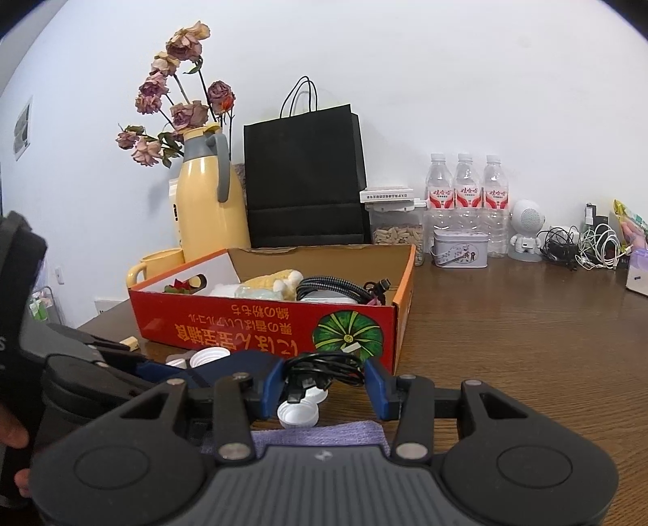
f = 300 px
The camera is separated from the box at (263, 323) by 261 mm.
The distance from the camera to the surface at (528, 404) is 185 mm.
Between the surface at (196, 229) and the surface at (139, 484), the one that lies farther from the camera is the surface at (196, 229).
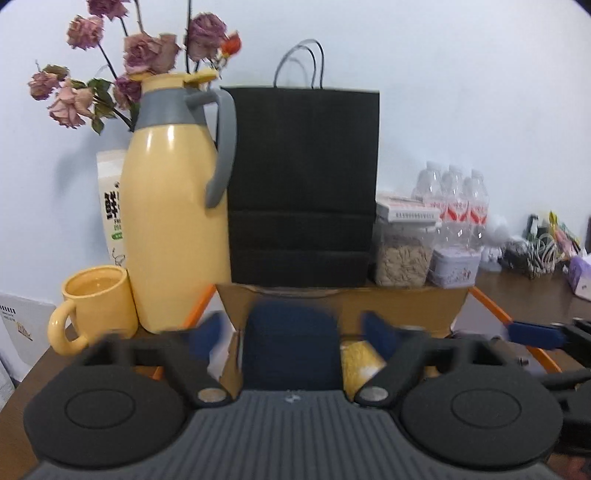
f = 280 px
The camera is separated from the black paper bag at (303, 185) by 418 mm.
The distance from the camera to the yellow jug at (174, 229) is 275 mm.
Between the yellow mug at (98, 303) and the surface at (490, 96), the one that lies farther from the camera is the surface at (490, 96).
